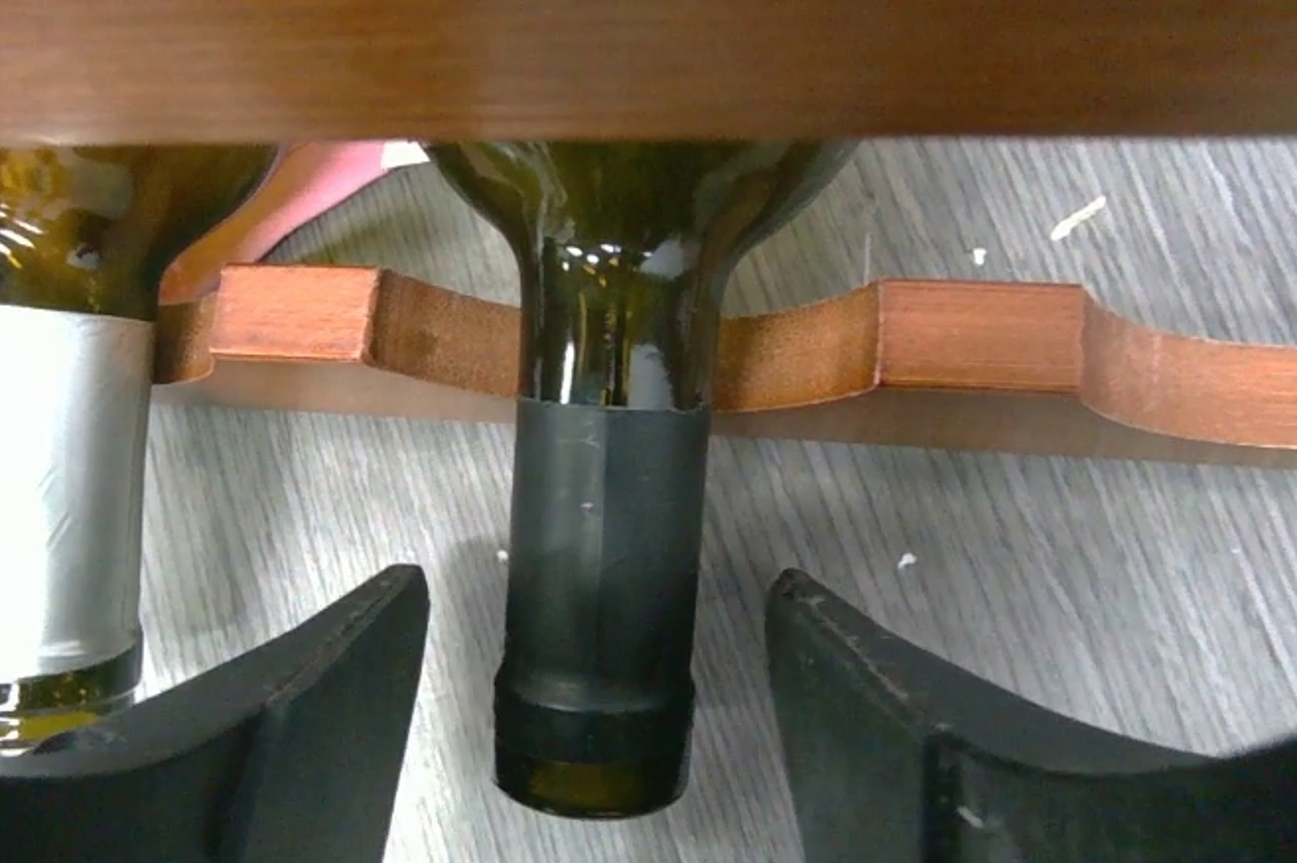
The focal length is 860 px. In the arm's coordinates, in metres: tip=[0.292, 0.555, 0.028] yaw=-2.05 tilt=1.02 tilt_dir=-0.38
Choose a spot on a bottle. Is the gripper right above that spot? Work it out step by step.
Bottle: at (631, 221)
Going straight down, the gripper lands at: (589, 586)
Error right in the picture: about 0.013 m
Error up in the picture: about 0.044 m
Picture right, in the arm's axes = (cos(yaw), sin(yaw)) = (cos(-2.05), sin(-2.05)) = (-0.461, -0.887)
Picture up, in the arm's axes = (-sin(yaw), cos(yaw)) = (0.887, -0.461)
Move = error right * picture right + error up * picture up = 0.013 * (-0.461, -0.887) + 0.044 * (0.887, -0.461) = (0.033, -0.032) m
Goal = tip + move = (0.292, 0.555) + (0.033, -0.032) = (0.325, 0.523) m
Distance to move = sqrt(0.033^2 + (-0.032)^2) = 0.046 m
Lined up (within 0.02 m)? 0.046 >= 0.02, so no
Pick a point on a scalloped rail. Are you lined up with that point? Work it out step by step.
Scalloped rail: at (962, 365)
Going straight down, the gripper lands at: (589, 586)
Error right in the picture: about 0.055 m
Error up in the picture: about 0.027 m
Picture right, in the arm's axes = (cos(yaw), sin(yaw)) = (cos(-2.05), sin(-2.05)) = (-0.461, -0.887)
Picture up, in the arm's axes = (-sin(yaw), cos(yaw)) = (0.887, -0.461)
Move = error right * picture right + error up * picture up = 0.055 * (-0.461, -0.887) + 0.027 * (0.887, -0.461) = (-0.001, -0.061) m
Goal = tip + move = (0.292, 0.555) + (-0.001, -0.061) = (0.291, 0.494) m
Distance to move = sqrt((-0.001)^2 + (-0.061)^2) = 0.061 m
Lined up (within 0.02 m)? 0.061 >= 0.02, so no
